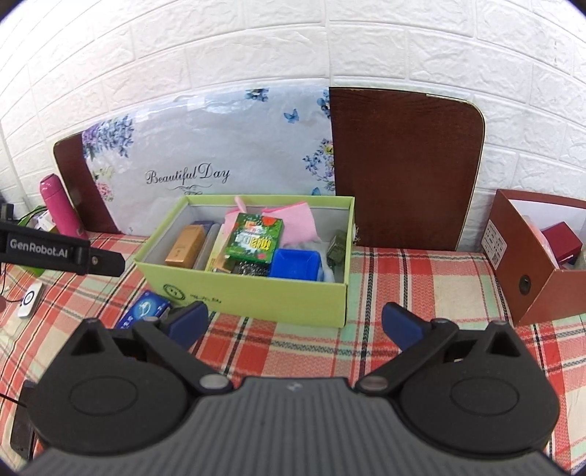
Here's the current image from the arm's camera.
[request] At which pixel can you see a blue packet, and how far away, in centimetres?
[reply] x=144, y=309, 34cm
